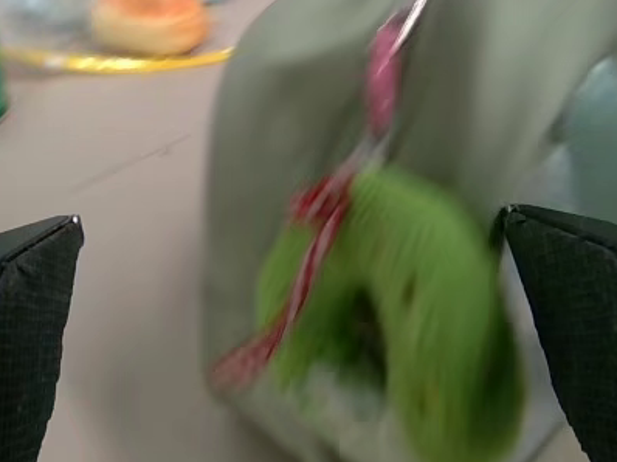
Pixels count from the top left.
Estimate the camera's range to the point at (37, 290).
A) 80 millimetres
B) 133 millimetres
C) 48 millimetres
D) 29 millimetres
A

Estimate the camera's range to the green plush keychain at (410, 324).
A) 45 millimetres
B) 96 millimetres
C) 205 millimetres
B

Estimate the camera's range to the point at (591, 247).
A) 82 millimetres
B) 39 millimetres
A

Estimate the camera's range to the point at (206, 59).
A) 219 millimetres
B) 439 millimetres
B

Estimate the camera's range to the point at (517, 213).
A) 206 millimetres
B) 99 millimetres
B

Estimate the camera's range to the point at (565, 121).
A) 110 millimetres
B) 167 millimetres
A

